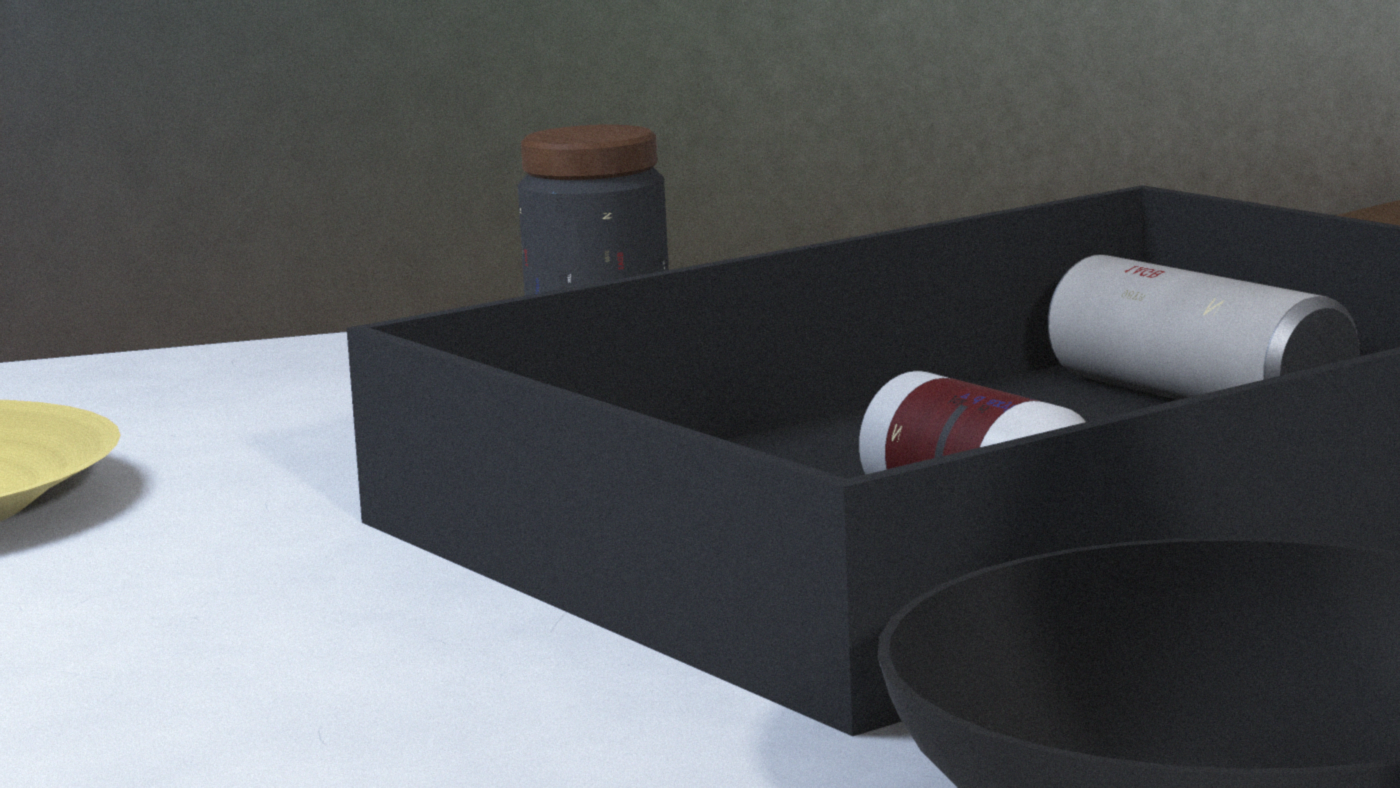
how much further is the surface at <151, 103> than the surface at <378, 635> from the cam
[meters]
=> 2.81
how much further is the surface at <699, 184> than the can at <1188, 328> from the cam
[meters]
=> 3.26
how much further is the surface at <891, 331> than the surface at <591, 614> from the cam
[meters]
=> 0.25
